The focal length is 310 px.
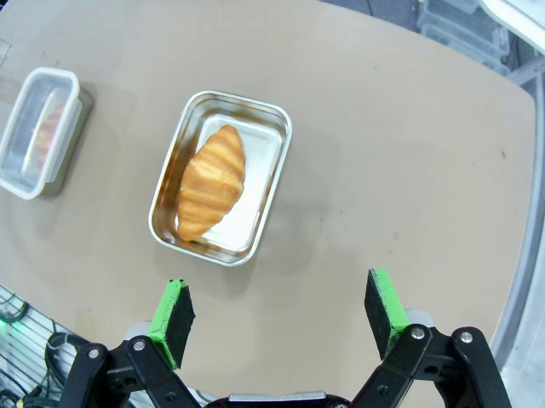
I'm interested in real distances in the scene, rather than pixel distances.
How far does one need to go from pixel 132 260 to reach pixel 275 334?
213 mm

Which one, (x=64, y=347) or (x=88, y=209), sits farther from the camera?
(x=64, y=347)

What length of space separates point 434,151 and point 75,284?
0.548 meters

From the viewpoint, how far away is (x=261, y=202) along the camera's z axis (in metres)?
0.378

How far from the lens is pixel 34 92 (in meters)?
0.363

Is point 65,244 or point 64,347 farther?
point 64,347

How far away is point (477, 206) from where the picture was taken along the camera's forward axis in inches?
14.72

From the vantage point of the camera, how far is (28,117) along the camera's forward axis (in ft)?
1.236

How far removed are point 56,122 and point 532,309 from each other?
1.979 meters

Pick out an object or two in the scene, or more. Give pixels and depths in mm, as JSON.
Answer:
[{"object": "desk", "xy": [384, 154], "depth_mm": 381}, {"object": "croissant", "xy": [210, 182], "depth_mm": 336}, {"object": "lidded tin", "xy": [39, 133], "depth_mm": 352}]

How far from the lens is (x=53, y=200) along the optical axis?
0.392 meters

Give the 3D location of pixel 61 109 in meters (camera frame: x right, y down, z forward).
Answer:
(-0.307, -0.148, 0.361)

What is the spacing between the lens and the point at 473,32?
1233mm

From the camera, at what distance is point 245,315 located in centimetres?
37.7

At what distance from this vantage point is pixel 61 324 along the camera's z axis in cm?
38.3

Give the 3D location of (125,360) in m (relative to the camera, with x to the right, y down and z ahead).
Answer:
(-0.049, 0.050, 0.087)

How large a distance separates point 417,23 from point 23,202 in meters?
1.823
